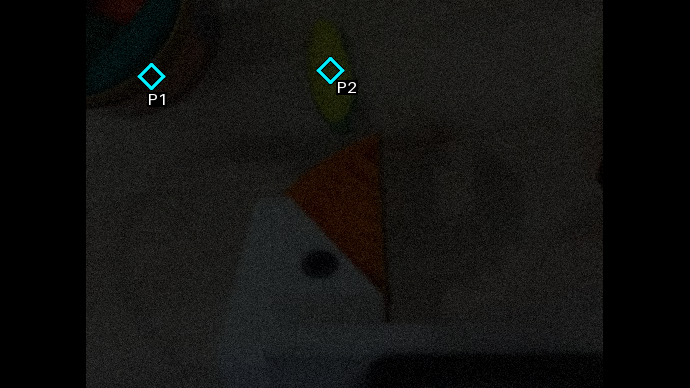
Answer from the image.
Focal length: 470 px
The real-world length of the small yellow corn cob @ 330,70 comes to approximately 0.09 m.
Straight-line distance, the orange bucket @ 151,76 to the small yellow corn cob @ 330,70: 0.13 m.
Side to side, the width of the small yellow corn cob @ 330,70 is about 0.04 m.
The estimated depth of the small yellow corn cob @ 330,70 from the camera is 0.37 m.
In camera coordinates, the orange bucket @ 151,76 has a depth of 0.31 m.
